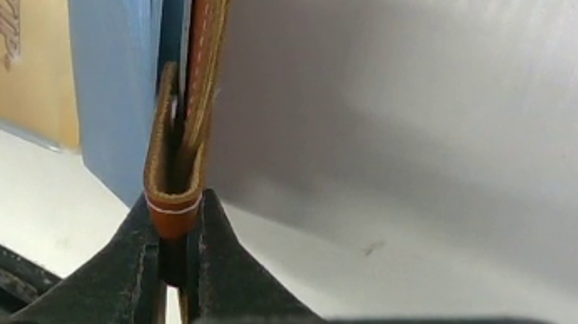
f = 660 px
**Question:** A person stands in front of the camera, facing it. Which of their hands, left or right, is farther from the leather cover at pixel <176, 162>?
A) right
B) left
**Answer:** B

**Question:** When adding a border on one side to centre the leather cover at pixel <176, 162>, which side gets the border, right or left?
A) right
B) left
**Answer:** B

